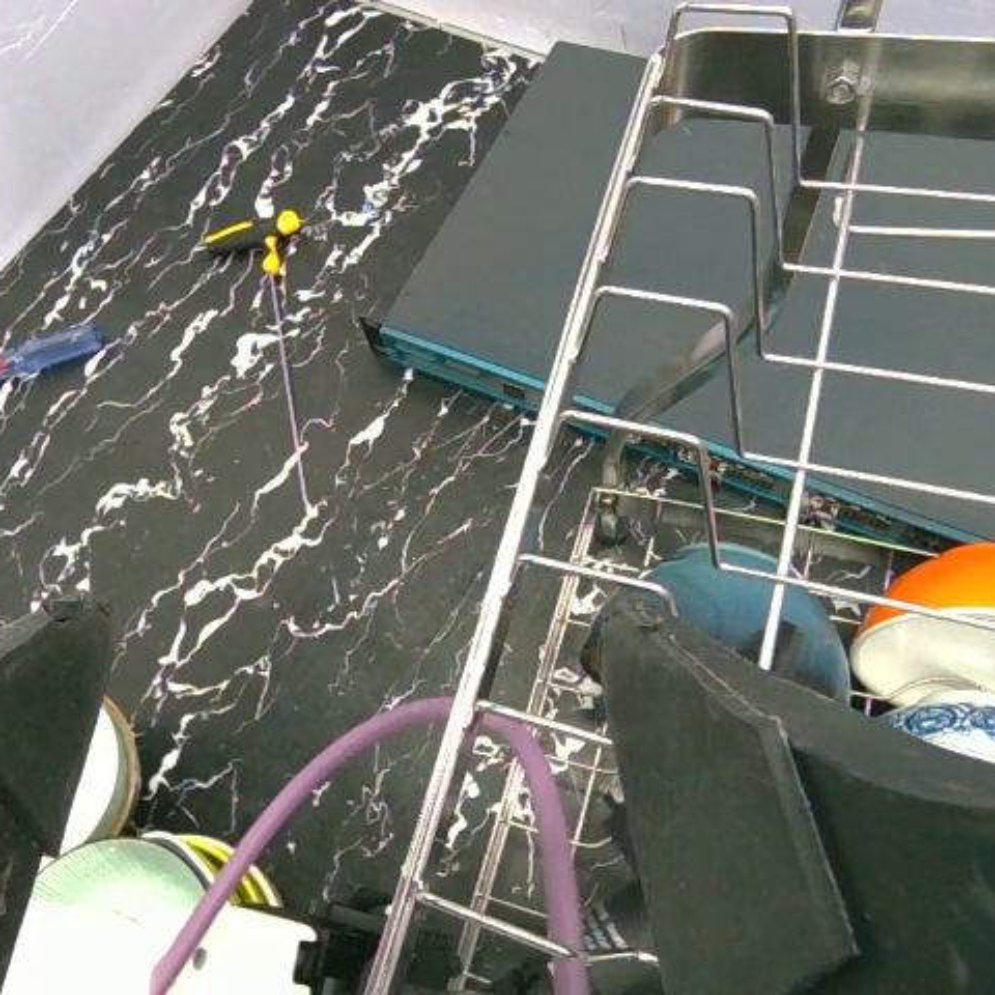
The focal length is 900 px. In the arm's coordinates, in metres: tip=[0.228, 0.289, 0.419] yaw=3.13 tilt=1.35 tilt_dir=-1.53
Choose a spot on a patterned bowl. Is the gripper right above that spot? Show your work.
Patterned bowl: at (964, 720)
Where the gripper would land: (545, 854)
Gap right in the picture: about 0.187 m
Gap up in the picture: about 0.033 m
Picture right, in the arm's axes = (cos(yaw), sin(yaw)) = (cos(3.13), sin(3.13)) = (-1.000, 0.012)
Picture up, in the arm's axes = (-sin(yaw), cos(yaw)) = (-0.012, -1.000)
Move = gap right * picture right + gap up * picture up = 0.187 * (-1.000, 0.012) + 0.033 * (-0.012, -1.000) = (-0.187, -0.031) m
Target = tip + move = (0.228, 0.289) + (-0.187, -0.031) = (0.041, 0.258) m
Distance to move = sqrt((-0.187)^2 + (-0.031)^2) = 0.190 m
Lined up (within 0.02 m)? 0.190 >= 0.02, so no
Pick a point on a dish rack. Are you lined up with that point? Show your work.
Dish rack: at (823, 83)
Where the gripper would land: (545, 854)
Gap right in the picture: about 0.115 m
Gap up in the picture: about 0.150 m
Picture right, in the arm's axes = (cos(yaw), sin(yaw)) = (cos(3.13), sin(3.13)) = (-1.000, 0.012)
Picture up, in the arm's axes = (-sin(yaw), cos(yaw)) = (-0.012, -1.000)
Move = gap right * picture right + gap up * picture up = 0.115 * (-1.000, 0.012) + 0.150 * (-0.012, -1.000) = (-0.117, -0.149) m
Target = tip + move = (0.228, 0.289) + (-0.117, -0.149) = (0.111, 0.140) m
Distance to move = sqrt((-0.117)^2 + (-0.149)^2) = 0.189 m
Lined up (within 0.02 m)? 0.189 >= 0.02, so no
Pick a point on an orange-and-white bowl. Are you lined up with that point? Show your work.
Orange-and-white bowl: at (921, 654)
Where the gripper would land: (545, 854)
Gap right in the picture: about 0.184 m
Gap up in the picture: about 0.068 m
Picture right, in the arm's axes = (cos(yaw), sin(yaw)) = (cos(3.13), sin(3.13)) = (-1.000, 0.012)
Picture up, in the arm's axes = (-sin(yaw), cos(yaw)) = (-0.012, -1.000)
Move = gap right * picture right + gap up * picture up = 0.184 * (-1.000, 0.012) + 0.068 * (-0.012, -1.000) = (-0.185, -0.066) m
Target = tip + move = (0.228, 0.289) + (-0.185, -0.066) = (0.043, 0.223) m
Distance to move = sqrt((-0.185)^2 + (-0.066)^2) = 0.196 m
Lined up (within 0.02 m)? 0.196 >= 0.02, so no
